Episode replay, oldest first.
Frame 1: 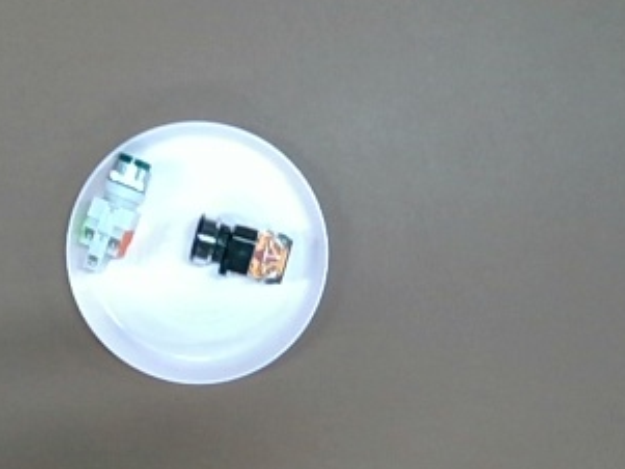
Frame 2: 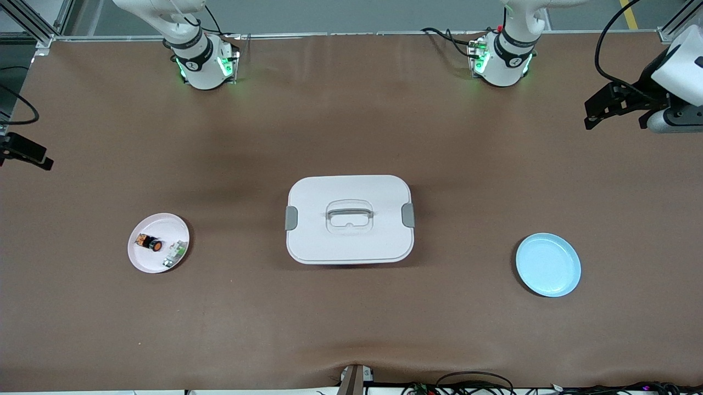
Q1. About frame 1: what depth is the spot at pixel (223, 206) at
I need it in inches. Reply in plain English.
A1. The picture puts the spot at pixel (223, 206) at a depth of 22.9 inches.

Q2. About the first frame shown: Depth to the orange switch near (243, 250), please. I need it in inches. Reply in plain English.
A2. The picture puts the orange switch near (243, 250) at a depth of 22.5 inches.

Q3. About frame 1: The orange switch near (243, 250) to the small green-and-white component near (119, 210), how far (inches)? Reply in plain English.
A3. As the crow flies, the orange switch near (243, 250) to the small green-and-white component near (119, 210) is 3.6 inches.

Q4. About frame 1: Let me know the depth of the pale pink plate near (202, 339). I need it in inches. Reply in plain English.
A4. Seen from the camera, the pale pink plate near (202, 339) lies at a depth of 22.9 inches.

